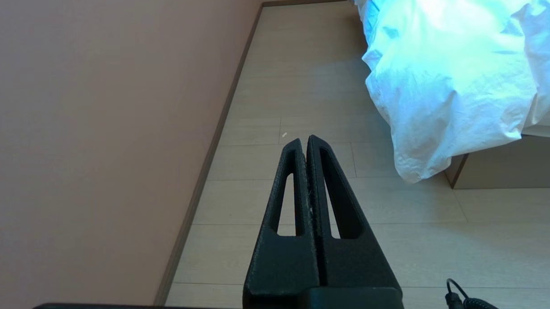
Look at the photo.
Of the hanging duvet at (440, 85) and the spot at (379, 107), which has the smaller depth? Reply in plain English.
Measured from the camera, the closer of the hanging duvet at (440, 85) and the spot at (379, 107) is the hanging duvet at (440, 85).

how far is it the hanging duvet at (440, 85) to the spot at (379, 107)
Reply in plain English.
A straight line from the hanging duvet at (440, 85) to the spot at (379, 107) would be 7.6 inches long.

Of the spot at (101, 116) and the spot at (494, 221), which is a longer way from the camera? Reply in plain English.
Of the spot at (101, 116) and the spot at (494, 221), the more distant from the viewpoint is the spot at (494, 221).

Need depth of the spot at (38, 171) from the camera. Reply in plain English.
From where the picture was taken, the spot at (38, 171) is about 17.2 inches away.

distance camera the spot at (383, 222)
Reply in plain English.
The z-distance from the camera to the spot at (383, 222) is 35.6 inches.

